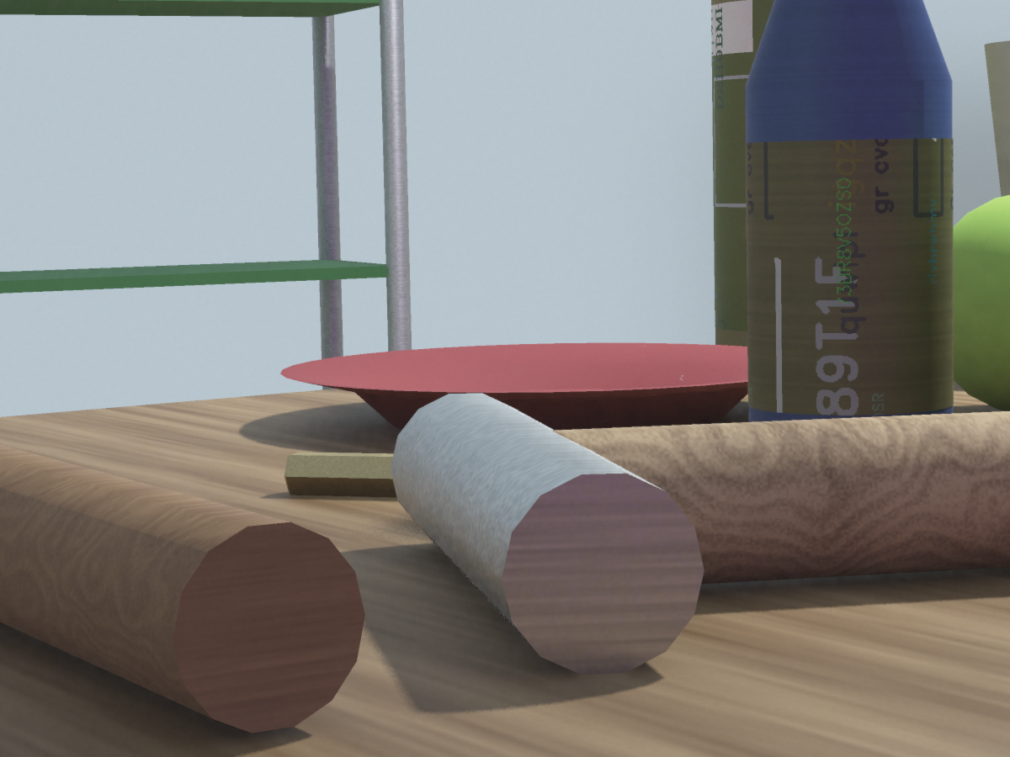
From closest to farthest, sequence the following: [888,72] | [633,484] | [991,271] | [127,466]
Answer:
[633,484], [888,72], [127,466], [991,271]

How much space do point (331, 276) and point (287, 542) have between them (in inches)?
58.63

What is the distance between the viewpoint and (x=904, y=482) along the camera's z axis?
0.346 metres

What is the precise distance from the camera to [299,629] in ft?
0.872

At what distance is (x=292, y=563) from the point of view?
0.265 metres

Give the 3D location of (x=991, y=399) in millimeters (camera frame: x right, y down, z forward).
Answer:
(122, 5, 568)

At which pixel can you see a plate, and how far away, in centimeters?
(550, 376), 63.6 centimeters

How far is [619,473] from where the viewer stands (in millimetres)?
293

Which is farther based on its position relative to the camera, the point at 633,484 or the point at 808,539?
the point at 808,539

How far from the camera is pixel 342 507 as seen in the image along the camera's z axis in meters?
0.445

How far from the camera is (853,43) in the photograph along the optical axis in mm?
450

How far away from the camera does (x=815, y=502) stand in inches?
13.51

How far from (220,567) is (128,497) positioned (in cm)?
3.4

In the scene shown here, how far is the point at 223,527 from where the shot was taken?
0.264 meters

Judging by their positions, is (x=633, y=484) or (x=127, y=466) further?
(x=127, y=466)

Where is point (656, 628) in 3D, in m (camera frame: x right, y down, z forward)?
(0.020, 0.033, 0.296)

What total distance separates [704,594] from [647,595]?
0.180 ft

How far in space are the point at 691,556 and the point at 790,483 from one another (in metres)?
0.051
